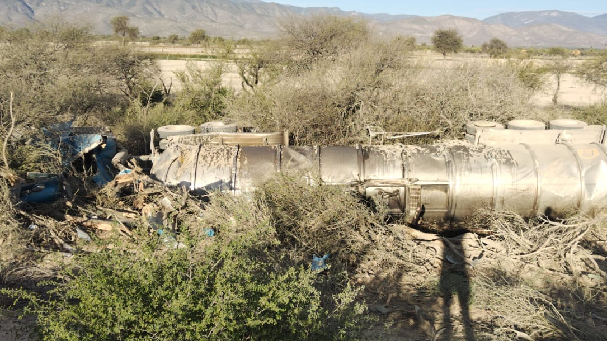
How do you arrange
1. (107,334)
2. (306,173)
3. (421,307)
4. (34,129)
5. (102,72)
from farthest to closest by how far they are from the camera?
(102,72) → (34,129) → (306,173) → (421,307) → (107,334)

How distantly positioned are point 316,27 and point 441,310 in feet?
53.8

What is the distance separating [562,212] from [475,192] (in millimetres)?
1526

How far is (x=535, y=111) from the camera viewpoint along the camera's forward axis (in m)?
12.1

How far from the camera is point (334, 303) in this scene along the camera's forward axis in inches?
193

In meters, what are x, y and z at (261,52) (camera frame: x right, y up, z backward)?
(-1.70, 4.83, -18.66)

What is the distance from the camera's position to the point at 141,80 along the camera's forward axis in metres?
18.1

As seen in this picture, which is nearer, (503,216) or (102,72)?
(503,216)

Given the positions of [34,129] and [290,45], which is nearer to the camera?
[34,129]

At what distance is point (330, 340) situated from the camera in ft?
12.9

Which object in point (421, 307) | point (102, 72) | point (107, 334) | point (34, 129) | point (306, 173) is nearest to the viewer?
point (107, 334)

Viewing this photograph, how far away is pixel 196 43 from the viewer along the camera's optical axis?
5832 cm

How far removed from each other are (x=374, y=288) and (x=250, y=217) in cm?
203

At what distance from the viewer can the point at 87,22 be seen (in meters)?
20.0

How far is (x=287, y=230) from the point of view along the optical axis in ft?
21.0

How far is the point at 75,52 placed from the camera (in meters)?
17.6

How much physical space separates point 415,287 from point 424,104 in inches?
227

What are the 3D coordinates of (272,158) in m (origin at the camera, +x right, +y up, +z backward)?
(-0.51, 0.20, -7.62)

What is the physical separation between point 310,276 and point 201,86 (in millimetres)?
12404

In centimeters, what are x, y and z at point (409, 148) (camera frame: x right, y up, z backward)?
(182, 37, -781)

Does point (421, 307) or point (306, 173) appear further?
point (306, 173)

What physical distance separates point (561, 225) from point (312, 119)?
558cm

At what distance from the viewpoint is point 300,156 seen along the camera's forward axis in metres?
7.64
